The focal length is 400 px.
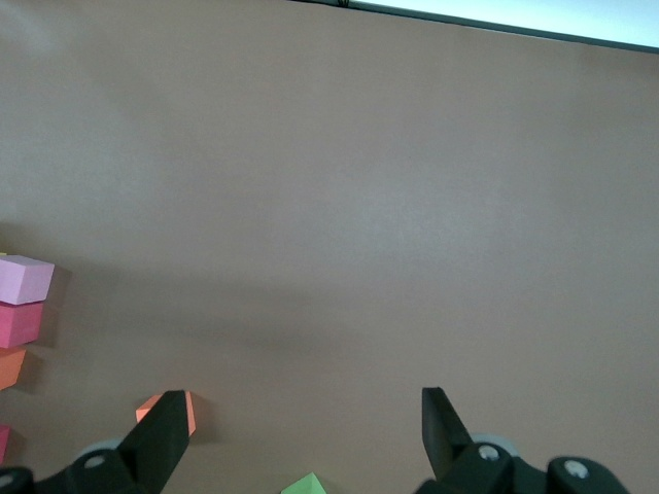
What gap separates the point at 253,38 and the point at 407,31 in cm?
24.0

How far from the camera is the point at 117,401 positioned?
0.635 meters

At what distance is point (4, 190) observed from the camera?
638 millimetres

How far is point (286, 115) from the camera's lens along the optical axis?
2.042 ft

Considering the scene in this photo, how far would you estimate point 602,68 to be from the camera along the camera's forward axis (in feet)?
1.987

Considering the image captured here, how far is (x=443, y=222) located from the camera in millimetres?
616

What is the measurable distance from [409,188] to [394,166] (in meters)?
0.042

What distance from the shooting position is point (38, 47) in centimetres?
63.4

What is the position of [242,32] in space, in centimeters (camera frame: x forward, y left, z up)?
(62.4, 14.1, 34.1)

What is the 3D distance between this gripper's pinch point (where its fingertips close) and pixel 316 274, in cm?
45.9

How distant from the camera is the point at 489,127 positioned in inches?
24.10

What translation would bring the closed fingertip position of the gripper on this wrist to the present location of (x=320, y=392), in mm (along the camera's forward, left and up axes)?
(461, 7, -166)

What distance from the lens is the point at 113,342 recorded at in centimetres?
63.4

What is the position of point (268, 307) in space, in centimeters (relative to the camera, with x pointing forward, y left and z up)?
(62.5, 10.0, -9.2)

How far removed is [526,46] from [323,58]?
0.314 m

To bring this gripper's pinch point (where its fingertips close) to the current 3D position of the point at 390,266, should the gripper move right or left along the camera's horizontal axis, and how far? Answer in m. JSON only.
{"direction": "right", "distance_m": 0.102}

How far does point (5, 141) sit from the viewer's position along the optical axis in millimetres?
637

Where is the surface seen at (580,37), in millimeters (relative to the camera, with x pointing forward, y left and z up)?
(610, -383, 327)

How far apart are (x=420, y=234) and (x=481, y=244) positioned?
95mm

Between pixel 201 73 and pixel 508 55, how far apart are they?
0.480m

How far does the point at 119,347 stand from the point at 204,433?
0.193 metres

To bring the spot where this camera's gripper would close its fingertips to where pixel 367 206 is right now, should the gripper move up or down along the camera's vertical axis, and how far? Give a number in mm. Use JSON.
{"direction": "up", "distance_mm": 125}
